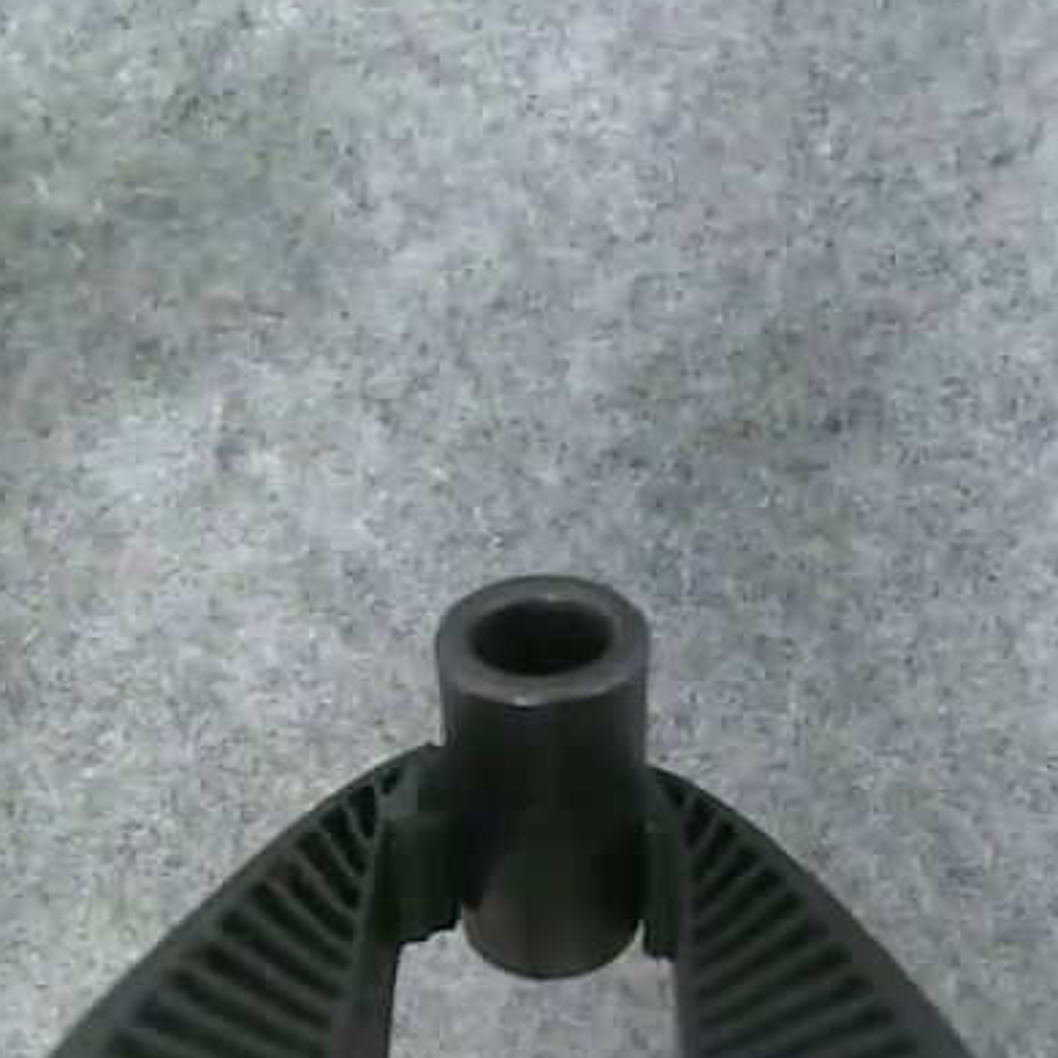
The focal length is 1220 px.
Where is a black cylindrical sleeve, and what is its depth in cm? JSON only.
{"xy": [541, 731], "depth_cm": 11.0}
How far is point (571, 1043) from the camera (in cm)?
20.7
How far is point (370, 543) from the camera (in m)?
0.221
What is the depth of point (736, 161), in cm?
22.4
